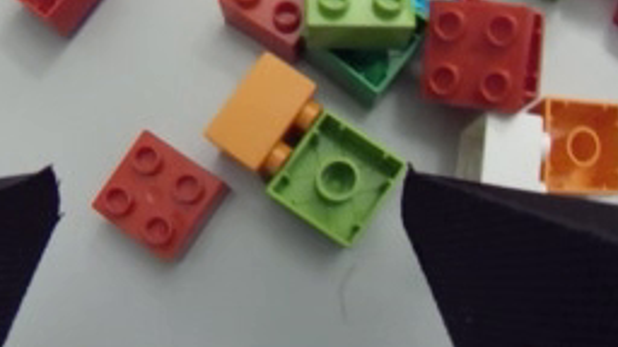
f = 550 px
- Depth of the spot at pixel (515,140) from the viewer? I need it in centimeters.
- Somewhere near 15.8cm.
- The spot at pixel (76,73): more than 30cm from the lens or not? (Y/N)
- N
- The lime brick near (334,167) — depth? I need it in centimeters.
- It's roughly 17.0cm from the lens.
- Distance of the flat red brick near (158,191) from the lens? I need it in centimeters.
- Roughly 16.7cm from the viewpoint.
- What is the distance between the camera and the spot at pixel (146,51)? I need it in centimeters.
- 19.2cm from the camera.
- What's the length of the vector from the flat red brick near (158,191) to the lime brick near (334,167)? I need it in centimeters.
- It comes to 5.5cm.
